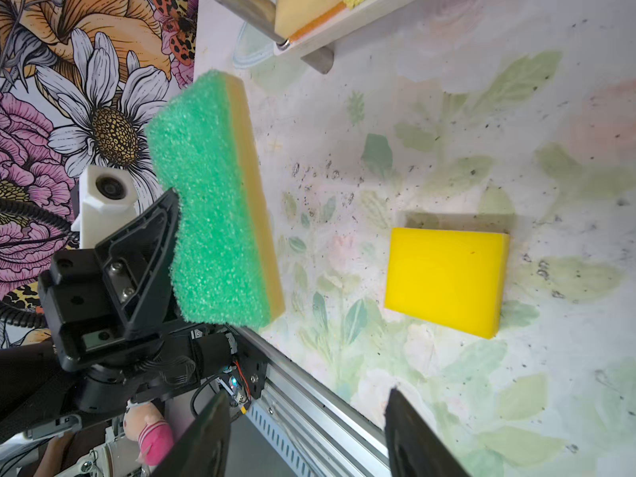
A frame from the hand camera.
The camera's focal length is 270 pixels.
Before approaching the green-topped sponge at pixel column 225, row 277, how far must I move horizontally and vertically to be lined up?
left 1.8 in / up 0.5 in
Tell the distance of the fingers tips to the deep yellow sponge at pixel column 446, row 275.
6.4 in
How far ahead along the tool axis is the green-topped sponge at pixel column 225, row 277 from the TCP?
2.3 in
